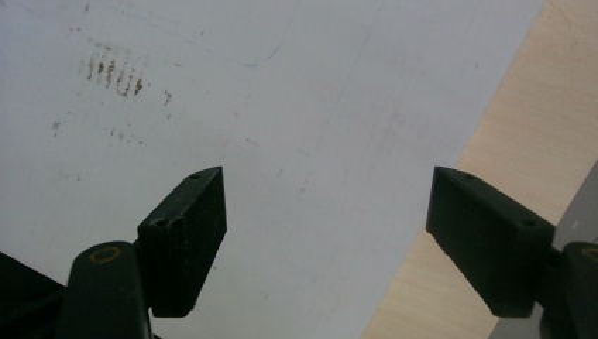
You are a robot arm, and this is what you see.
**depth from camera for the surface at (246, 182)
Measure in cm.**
Somewhere near 30.5 centimetres.

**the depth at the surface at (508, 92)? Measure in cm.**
28.8 centimetres or so.

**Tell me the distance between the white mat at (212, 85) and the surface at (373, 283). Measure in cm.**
About 25.0 centimetres.

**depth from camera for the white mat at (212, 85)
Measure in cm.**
The white mat at (212, 85) sits about 30.0 centimetres away.

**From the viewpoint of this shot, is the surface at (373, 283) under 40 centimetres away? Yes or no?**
yes

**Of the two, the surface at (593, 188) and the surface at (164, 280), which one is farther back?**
My answer is the surface at (593, 188).

